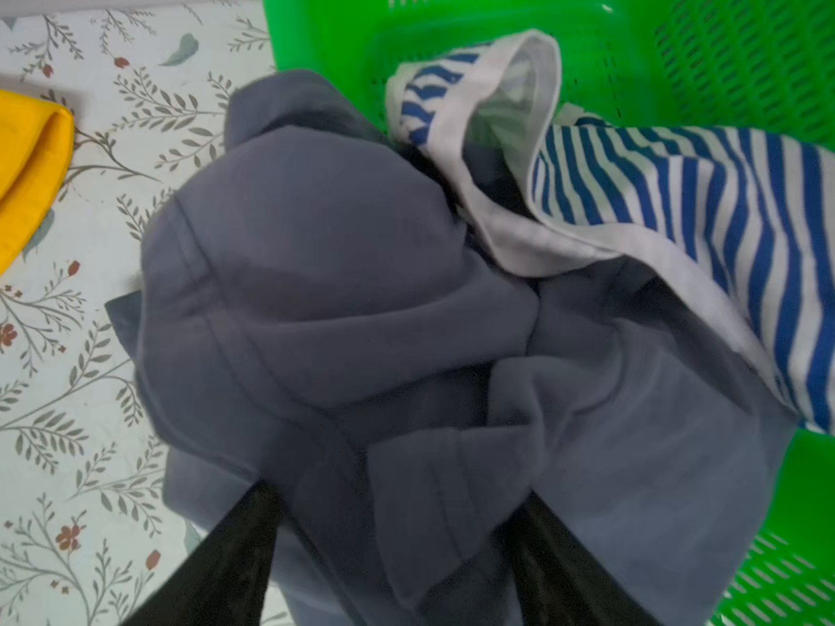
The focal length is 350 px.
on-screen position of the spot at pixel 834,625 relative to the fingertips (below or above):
below
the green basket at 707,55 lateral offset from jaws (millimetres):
right by 183
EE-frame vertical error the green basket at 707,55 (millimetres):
up by 120
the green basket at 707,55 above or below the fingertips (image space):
above
